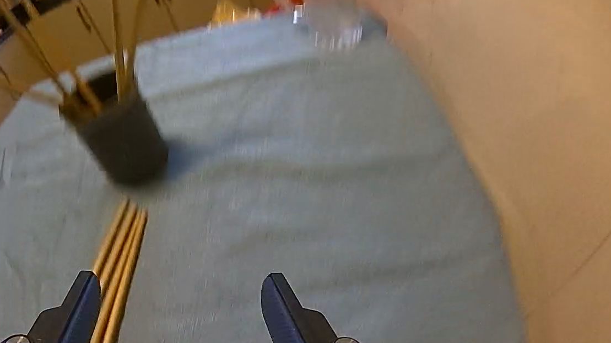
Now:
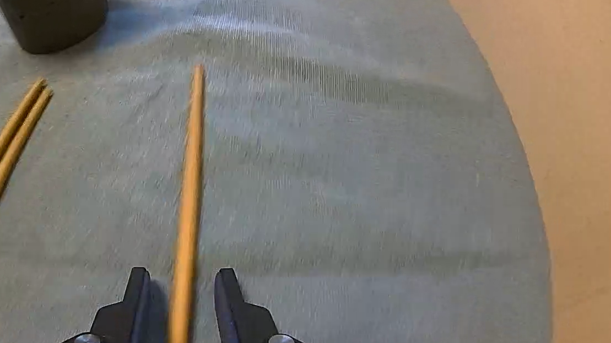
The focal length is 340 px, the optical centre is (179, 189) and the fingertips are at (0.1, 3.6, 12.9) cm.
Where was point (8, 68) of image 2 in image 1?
[106, 197]
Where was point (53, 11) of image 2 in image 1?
[133, 159]
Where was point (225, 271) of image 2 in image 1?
[275, 276]
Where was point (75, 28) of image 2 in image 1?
[149, 168]
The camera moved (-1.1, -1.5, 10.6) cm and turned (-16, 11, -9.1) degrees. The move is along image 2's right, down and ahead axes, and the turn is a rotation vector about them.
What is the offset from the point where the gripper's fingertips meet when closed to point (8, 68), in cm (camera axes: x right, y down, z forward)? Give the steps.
Match in image 1: (106, 197)
Lens distortion: too large to triangulate
Depth ~ 20.6 cm
Right of the camera ~ -12.0 cm
Down from the camera ~ -8.6 cm
From the fingertips = (right, down, depth) - fingertips = (-12.0, -8.6, 20.6) - (0.1, 3.6, 12.9) = (-12.1, -12.2, 7.7) cm
Between the fingers? no
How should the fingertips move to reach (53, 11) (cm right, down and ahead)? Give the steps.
Match in image 1: (133, 159)
Lens distortion: too large to triangulate
Depth ~ 17.9 cm
Right of the camera ~ -7.8 cm
Down from the camera ~ -11.1 cm
From the fingertips = (right, down, depth) - fingertips = (-7.8, -11.1, 17.9) - (0.1, 3.6, 12.9) = (-7.9, -14.7, 5.0) cm
Between the fingers? no
